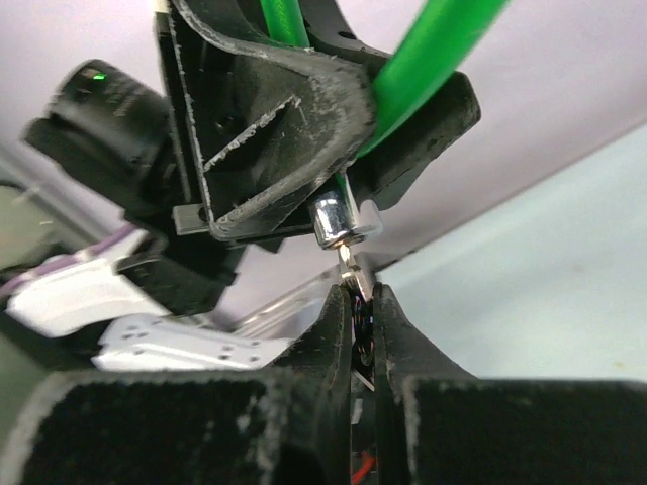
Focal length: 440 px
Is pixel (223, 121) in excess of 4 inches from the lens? yes
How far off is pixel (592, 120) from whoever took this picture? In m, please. 0.621 meters
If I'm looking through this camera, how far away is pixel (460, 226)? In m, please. 0.650 meters
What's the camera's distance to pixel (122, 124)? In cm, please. 22.6 centimeters
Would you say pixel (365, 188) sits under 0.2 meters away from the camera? yes
